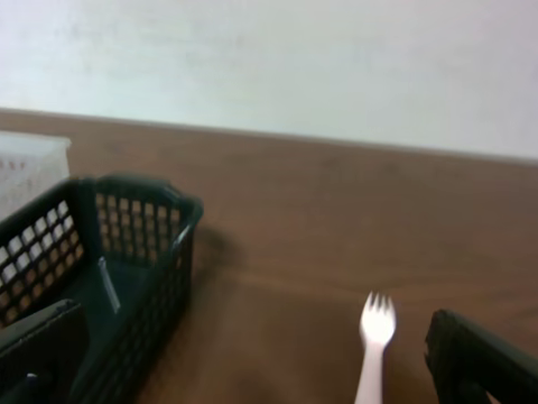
<question>In the direction the gripper is pointing, how far off is the fork? Report lengths in cm.</question>
<answer>16.6</answer>
<question>What lateral offset separates the black basket seen at 92,247 from the gripper's fingertips? Report lengths in cm.</question>
<answer>left by 15.1</answer>
<question>Should you shift left or right to be lined up with the fork?</question>
<answer>right</answer>
